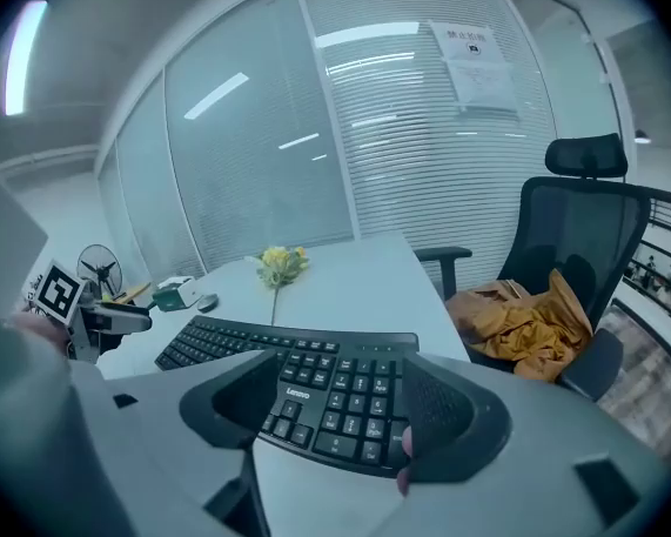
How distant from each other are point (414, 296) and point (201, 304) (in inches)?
20.56

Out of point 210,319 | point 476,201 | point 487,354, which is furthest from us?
point 476,201

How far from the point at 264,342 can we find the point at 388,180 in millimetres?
714

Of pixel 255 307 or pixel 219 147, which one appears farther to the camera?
pixel 219 147

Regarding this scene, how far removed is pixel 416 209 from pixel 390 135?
1.049 feet

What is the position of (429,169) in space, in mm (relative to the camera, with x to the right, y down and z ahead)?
(376, -395, 605)

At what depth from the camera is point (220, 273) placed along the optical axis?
78.2cm

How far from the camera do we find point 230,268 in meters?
0.82

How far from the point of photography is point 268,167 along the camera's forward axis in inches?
28.88

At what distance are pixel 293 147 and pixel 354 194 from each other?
1.135 feet

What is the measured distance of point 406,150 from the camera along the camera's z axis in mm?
597

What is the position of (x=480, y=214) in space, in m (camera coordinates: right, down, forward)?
(0.621, -0.231, 0.617)

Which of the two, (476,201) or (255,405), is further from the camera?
(476,201)

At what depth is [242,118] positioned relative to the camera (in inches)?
25.44

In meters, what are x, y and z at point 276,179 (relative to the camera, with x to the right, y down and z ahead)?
(-0.274, -0.415, 0.750)

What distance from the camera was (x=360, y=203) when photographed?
0.72 meters

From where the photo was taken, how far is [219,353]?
168mm

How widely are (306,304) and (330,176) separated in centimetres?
58.1

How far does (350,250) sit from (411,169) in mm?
416

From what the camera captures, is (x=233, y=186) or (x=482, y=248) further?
(x=233, y=186)

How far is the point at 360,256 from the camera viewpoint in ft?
1.81

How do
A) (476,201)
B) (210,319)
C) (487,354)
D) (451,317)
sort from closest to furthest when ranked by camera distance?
1. (210,319)
2. (487,354)
3. (451,317)
4. (476,201)

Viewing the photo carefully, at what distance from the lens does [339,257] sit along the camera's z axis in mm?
584
